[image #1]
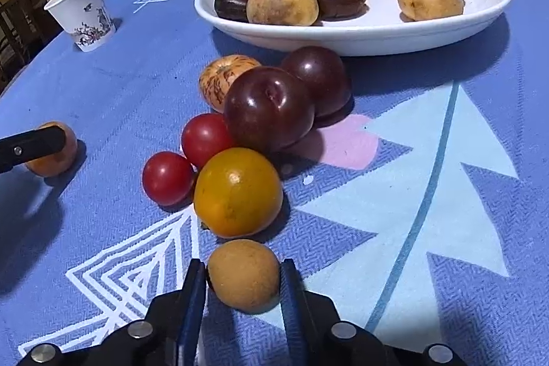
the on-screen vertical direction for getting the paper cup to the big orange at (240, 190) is down
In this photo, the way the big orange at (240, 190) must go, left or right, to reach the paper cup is left.
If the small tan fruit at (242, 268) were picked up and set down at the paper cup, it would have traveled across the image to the left.
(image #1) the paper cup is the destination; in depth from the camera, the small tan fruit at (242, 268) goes farther
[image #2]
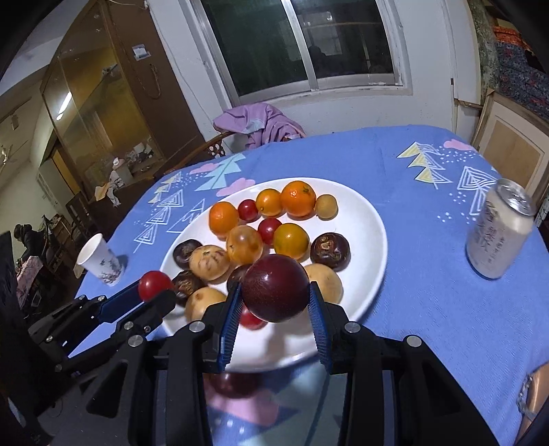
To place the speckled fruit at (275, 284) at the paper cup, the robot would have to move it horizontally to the left in the image.
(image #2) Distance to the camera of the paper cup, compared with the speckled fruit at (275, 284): farther.
